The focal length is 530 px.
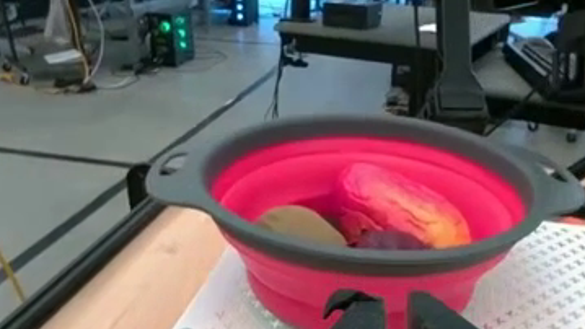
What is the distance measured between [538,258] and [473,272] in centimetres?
15.4

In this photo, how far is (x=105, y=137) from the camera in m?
3.46

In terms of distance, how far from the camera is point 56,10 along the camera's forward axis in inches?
181.96

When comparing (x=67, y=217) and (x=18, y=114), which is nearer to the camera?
(x=67, y=217)

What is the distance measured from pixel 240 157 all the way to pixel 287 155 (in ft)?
0.13

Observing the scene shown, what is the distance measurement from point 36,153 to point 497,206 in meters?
3.30

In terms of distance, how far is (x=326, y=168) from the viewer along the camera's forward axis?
383mm

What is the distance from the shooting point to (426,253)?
0.715ft

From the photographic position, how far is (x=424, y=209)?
307mm

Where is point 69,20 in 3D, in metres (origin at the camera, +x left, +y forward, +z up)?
(1.793, 4.590, 1.156)

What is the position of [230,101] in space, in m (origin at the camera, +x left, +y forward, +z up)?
(0.462, 4.187, 0.473)

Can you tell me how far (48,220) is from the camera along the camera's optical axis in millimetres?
2488

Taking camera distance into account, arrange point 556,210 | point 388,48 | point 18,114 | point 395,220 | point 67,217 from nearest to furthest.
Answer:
1. point 556,210
2. point 395,220
3. point 388,48
4. point 67,217
5. point 18,114

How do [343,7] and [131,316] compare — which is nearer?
[131,316]

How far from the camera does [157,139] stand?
343.9 cm

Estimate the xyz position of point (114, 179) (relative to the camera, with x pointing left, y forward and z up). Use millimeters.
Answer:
(924, 2876, -88)

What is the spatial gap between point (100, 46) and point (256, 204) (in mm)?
4878

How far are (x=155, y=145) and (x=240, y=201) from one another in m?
3.09

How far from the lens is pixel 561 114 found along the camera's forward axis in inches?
40.76

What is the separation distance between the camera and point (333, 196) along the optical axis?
1.233ft

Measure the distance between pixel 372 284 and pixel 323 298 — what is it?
32 millimetres

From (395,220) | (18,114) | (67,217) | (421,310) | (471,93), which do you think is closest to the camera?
(421,310)

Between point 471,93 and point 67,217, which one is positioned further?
point 67,217
